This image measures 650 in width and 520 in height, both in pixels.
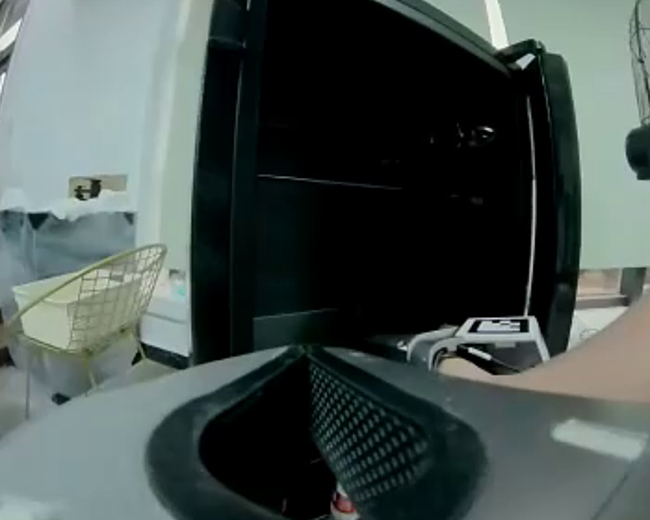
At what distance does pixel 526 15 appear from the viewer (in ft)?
2.979

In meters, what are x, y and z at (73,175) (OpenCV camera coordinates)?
(-1.564, -0.472, 1.300)

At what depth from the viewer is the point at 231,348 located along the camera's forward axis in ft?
0.536

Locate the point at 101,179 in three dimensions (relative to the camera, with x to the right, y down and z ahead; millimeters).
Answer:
(-1236, -409, 1229)

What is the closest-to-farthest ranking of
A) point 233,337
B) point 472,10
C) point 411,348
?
1. point 233,337
2. point 411,348
3. point 472,10

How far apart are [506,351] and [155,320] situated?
5.522 ft

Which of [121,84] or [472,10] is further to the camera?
[121,84]

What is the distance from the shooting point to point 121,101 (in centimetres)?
117.5

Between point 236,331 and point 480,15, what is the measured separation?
166.1 centimetres

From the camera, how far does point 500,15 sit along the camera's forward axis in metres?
0.937

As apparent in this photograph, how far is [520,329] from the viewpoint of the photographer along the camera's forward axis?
8.61 inches

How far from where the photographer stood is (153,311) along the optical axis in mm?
1443

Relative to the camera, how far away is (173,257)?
1.408m

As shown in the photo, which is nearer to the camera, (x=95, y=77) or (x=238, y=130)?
(x=238, y=130)

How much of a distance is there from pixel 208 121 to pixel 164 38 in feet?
5.726

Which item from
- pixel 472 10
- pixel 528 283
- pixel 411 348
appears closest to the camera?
pixel 411 348

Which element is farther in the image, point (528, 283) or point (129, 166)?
point (129, 166)

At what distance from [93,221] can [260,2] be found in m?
1.283

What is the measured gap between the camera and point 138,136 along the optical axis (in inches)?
46.66

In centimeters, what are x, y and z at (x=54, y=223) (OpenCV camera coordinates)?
(-102.2, -9.8, 79.1)

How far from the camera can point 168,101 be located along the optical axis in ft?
4.197

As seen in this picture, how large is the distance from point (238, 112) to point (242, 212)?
0.057m

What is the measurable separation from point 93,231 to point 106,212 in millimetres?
117
